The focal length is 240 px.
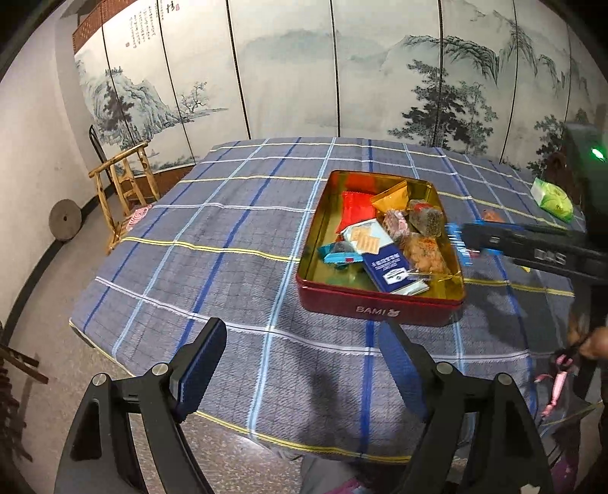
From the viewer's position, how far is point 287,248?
1.052 ft

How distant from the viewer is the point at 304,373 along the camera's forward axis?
0.197m

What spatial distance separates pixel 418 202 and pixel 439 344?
0.206 meters

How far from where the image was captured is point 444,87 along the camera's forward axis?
2.525 ft

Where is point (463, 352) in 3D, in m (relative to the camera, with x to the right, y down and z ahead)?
(0.171, 0.110, 0.189)

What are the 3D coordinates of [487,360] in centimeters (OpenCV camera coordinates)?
(20.1, 12.0, 17.5)

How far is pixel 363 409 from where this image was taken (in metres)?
0.167

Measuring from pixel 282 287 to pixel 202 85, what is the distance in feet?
4.418

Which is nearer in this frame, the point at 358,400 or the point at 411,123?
the point at 358,400

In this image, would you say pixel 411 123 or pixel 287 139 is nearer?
pixel 287 139

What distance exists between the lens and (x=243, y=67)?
913 millimetres

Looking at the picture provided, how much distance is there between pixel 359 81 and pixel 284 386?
1.180 meters

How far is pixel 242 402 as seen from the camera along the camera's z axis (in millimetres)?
179

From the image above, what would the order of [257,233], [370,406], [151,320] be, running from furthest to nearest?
[257,233] → [151,320] → [370,406]

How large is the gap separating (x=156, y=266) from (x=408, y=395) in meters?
0.372

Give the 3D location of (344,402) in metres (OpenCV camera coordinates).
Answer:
(0.037, 0.139, 0.174)

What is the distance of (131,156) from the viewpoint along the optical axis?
1403 millimetres

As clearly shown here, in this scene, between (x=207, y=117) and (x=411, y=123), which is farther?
(x=207, y=117)

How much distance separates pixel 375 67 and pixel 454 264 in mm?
1043

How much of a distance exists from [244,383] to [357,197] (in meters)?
0.312

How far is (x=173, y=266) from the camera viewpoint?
0.315m

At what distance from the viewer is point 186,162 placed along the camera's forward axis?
1439 mm

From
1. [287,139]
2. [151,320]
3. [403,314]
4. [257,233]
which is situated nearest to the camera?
[403,314]
